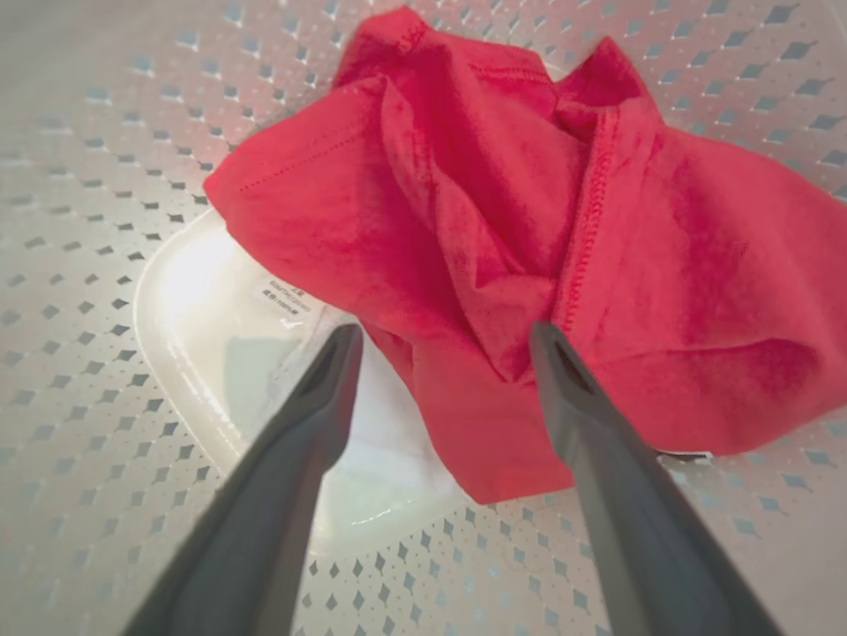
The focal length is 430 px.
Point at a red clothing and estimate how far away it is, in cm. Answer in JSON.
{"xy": [518, 222], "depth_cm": 12.9}
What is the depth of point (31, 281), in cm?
13.8
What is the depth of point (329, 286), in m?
0.15
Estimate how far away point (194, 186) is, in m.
0.18
